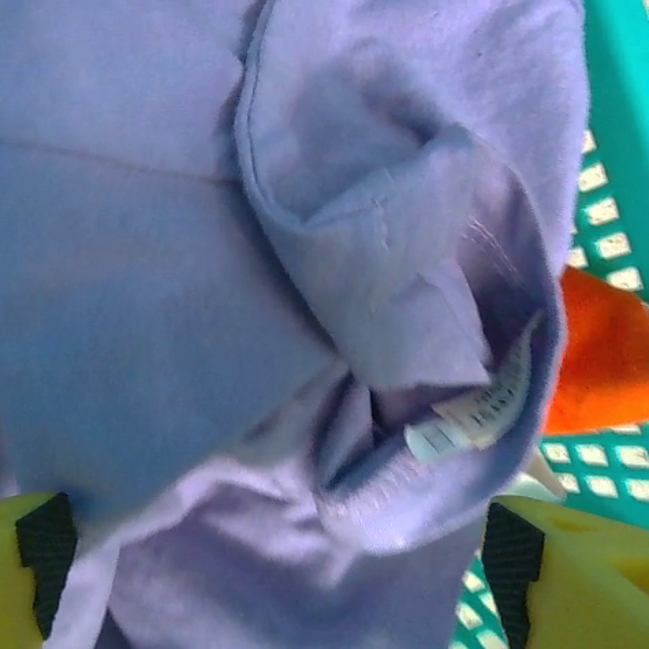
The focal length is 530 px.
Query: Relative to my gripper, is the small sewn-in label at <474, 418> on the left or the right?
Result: right
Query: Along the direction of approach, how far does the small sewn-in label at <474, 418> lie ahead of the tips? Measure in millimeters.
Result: 34
